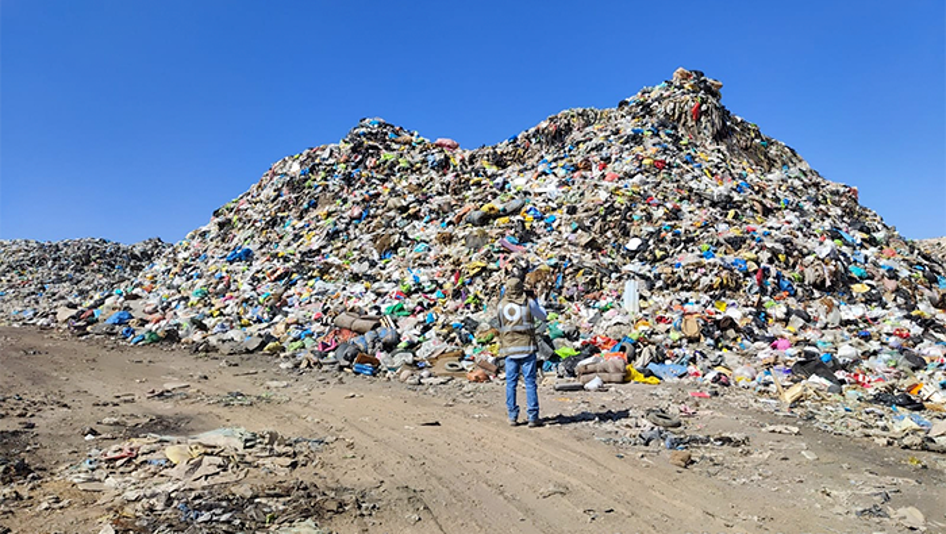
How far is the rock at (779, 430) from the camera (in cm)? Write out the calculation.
Edges: (763, 428), (800, 431)
True size ≈ 33.6 cm
Size in the image = √((800 − 763)² + (431 − 428)²) = 37 px
Focal length ≈ 530 px
Distance = focal length × true size / size in the image = 530 × 33.6 / 37 = 481.3 cm
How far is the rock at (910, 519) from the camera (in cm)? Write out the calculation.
Edges: (892, 510), (926, 524)
True size ≈ 21.5 cm
Size in the image = √((926 − 892)² + (524 − 510)²) = 37 px
Distance = focal length × true size / size in the image = 530 × 21.5 / 37 = 308.0 cm
